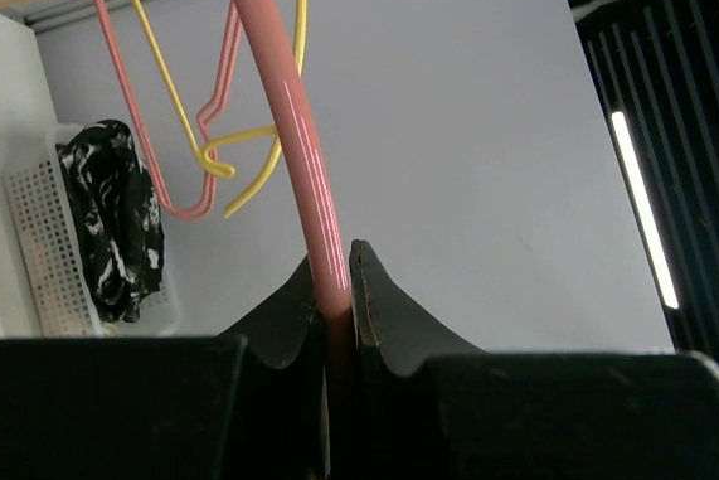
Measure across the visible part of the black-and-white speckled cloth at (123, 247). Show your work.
Physical size ≈ 29.3 cm
Edges: (96, 123), (138, 317)
Size in pixels = √((138 - 96)² + (317 - 123)²) = 198 px
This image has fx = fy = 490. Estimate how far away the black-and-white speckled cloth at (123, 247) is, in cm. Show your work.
Depth = focal length · physical size / size in pixels = 490 · 29.3 / 198 = 72.5 cm
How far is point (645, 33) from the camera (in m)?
2.162
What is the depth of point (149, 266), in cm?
79.4
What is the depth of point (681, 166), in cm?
219.3
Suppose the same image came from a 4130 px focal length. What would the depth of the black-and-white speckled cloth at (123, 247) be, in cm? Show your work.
Depth = focal length · physical size / size in pixels = 4130 · 29.3 / 198 = 611.2 cm
